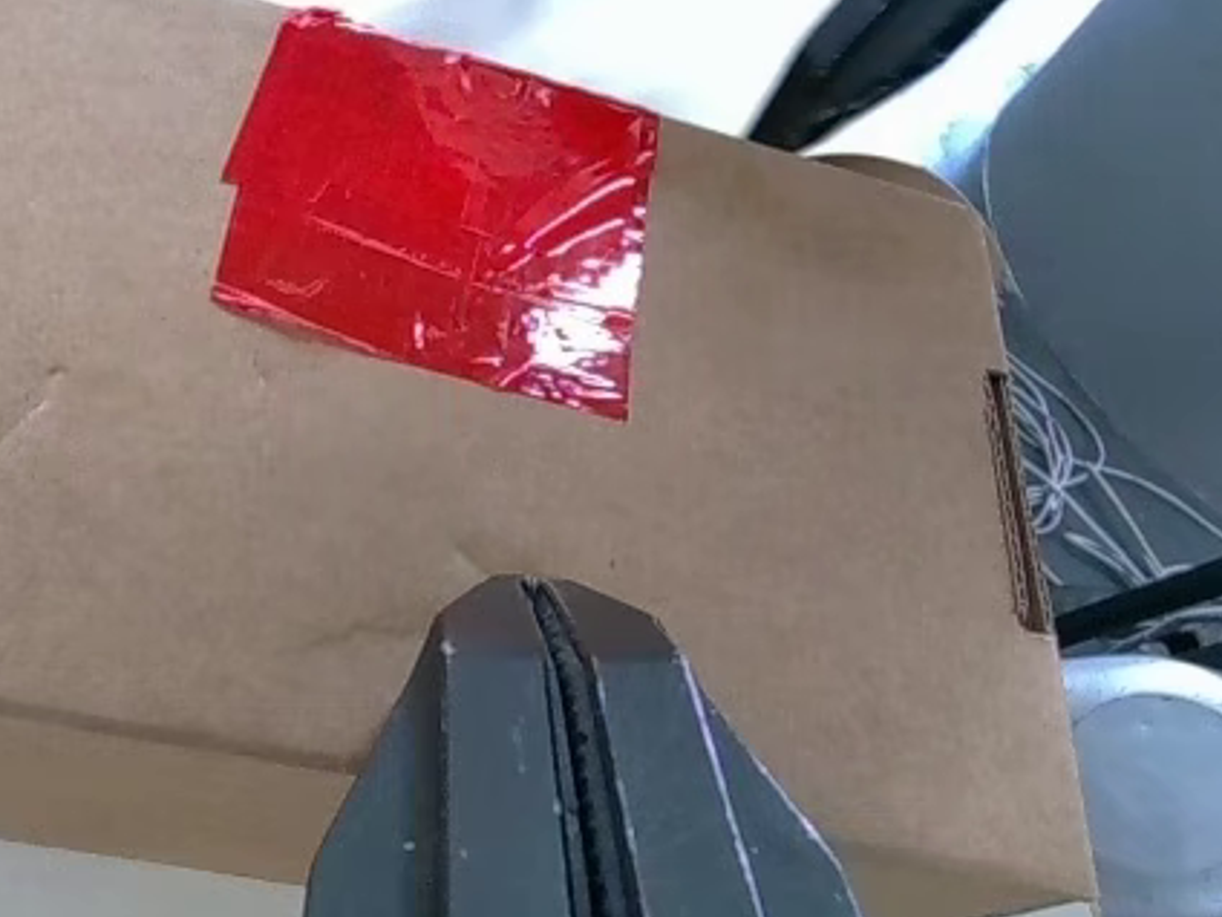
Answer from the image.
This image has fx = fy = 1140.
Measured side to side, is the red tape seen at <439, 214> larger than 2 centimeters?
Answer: yes
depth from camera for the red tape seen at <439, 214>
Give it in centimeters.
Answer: 12.6 centimeters
